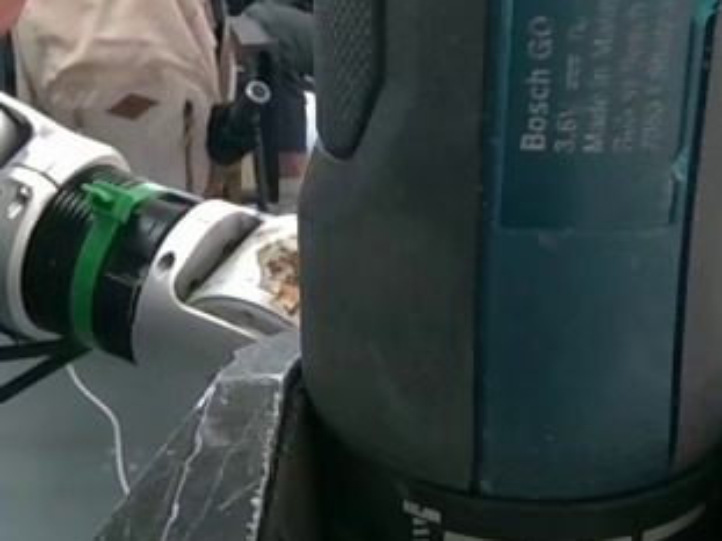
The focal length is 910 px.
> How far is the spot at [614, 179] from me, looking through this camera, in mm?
60 millimetres
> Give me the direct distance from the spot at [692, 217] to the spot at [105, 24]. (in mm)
1225 millimetres
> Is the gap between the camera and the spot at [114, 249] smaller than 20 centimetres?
no
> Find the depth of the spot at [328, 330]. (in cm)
7.3 centimetres
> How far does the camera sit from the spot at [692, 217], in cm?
6.2 centimetres
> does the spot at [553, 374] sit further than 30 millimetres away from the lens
yes
